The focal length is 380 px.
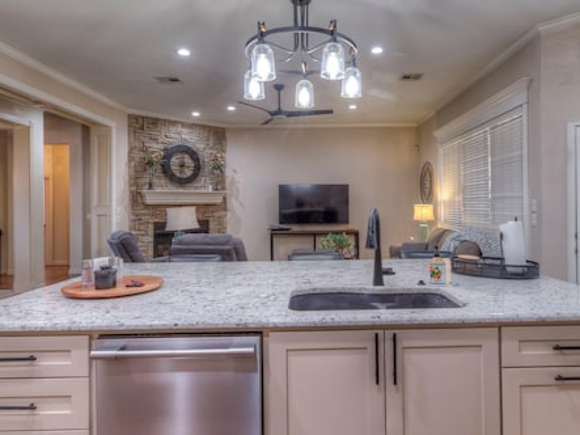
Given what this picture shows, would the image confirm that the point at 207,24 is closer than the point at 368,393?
No

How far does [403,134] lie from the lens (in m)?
7.12

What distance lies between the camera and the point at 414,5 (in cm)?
282

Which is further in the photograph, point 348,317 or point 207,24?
point 207,24

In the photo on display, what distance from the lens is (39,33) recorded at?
3535mm

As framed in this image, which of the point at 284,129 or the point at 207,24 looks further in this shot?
the point at 284,129

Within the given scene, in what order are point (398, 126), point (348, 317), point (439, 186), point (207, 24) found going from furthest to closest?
point (398, 126) > point (439, 186) > point (207, 24) > point (348, 317)

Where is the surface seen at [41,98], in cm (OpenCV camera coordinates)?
(-279, -135, 448)

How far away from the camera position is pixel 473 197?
15.6 ft

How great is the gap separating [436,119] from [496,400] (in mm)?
5489

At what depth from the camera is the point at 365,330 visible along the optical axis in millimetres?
1340

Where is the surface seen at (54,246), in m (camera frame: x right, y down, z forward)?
(-4.65, 0.57, 7.96)

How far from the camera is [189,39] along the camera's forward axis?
357cm

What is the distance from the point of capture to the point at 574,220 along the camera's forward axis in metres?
3.02

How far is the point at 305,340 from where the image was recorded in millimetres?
1349

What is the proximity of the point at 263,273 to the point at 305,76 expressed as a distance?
4.25 ft

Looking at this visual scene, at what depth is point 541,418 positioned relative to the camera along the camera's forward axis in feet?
4.29

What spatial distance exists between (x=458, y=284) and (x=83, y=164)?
6.60 m

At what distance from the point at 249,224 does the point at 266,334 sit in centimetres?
609

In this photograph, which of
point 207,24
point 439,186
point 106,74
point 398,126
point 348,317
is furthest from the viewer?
point 398,126

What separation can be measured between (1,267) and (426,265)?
7.48 m

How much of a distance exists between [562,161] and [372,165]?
166 inches

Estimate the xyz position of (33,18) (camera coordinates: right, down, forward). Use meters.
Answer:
(-2.11, -1.65, 3.27)
